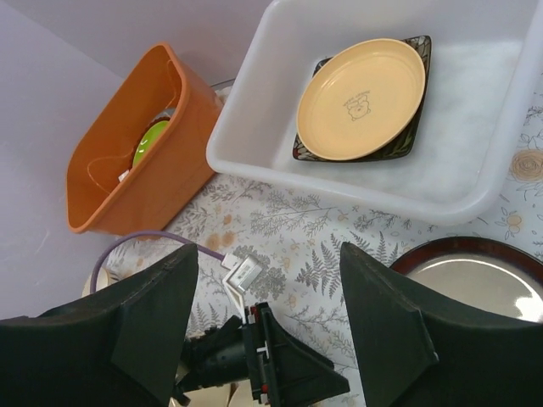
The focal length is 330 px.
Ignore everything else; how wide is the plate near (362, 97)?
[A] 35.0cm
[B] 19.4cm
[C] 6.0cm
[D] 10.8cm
B

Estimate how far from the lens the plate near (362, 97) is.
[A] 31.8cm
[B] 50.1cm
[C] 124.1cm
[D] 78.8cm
B

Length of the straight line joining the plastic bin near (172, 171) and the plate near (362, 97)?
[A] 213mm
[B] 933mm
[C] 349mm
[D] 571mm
C

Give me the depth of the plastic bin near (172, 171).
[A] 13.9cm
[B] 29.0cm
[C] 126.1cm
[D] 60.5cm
D

